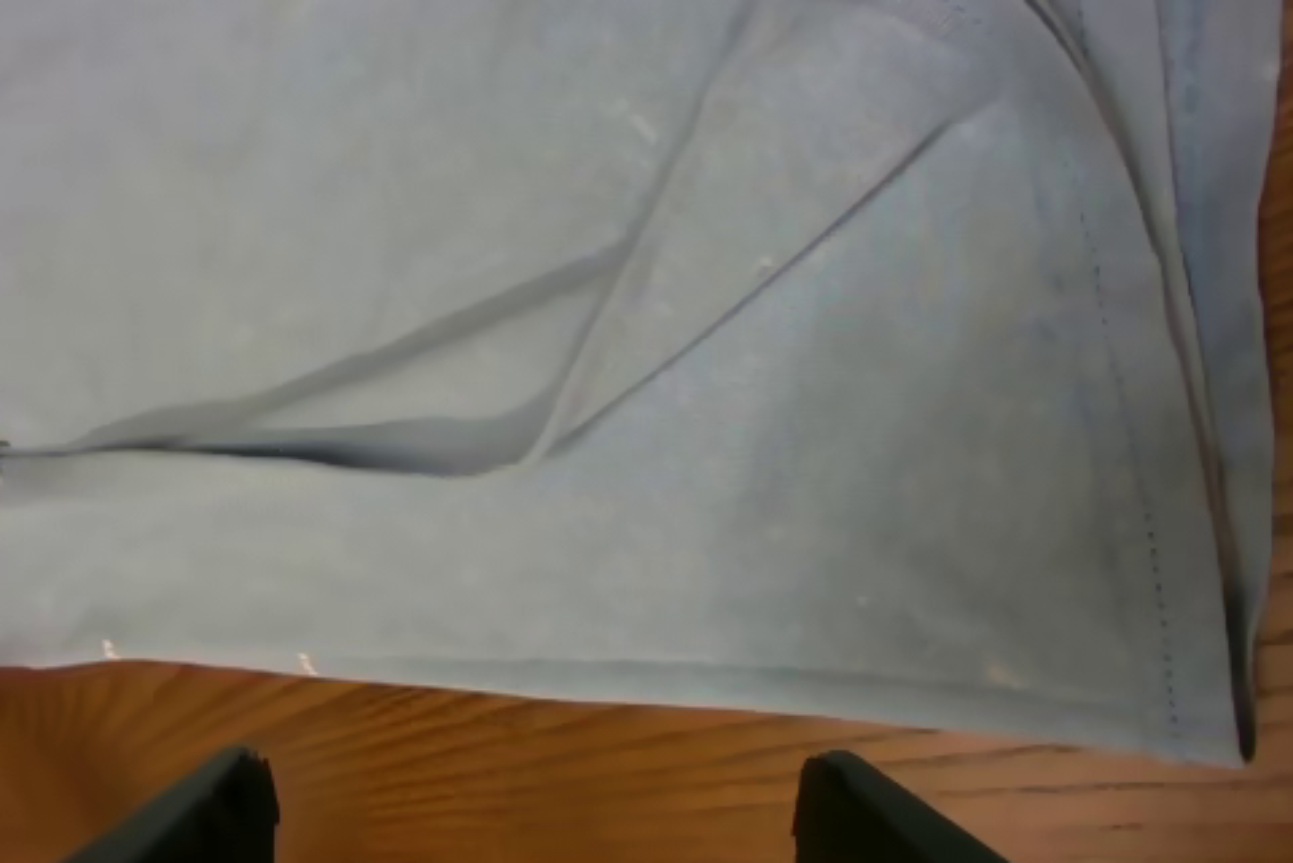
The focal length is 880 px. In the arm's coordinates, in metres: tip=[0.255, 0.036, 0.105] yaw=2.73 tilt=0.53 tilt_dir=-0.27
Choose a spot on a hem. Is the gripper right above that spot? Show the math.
Hem: at (756, 697)
Spot straight below the gripper: (813, 416)
Offset right in the image: about -0.002 m
Offset up in the image: about -0.078 m
Image right, in the arm's axes = (cos(yaw), sin(yaw)) = (cos(2.73), sin(2.73)) = (-0.916, 0.400)
Image up, in the arm's axes = (-sin(yaw), cos(yaw)) = (-0.400, -0.916)
Move = offset right * image right + offset up * image up = -0.002 * (-0.916, 0.400) + (-0.078) * (-0.400, -0.916) = (0.033, 0.071) m
Target = tip + move = (0.255, 0.036) + (0.033, 0.071) = (0.288, 0.107) m
Distance to move = sqrt(0.033^2 + 0.071^2) = 0.078 m
Lined up (within 0.02 m)? 0.078 >= 0.02, so no
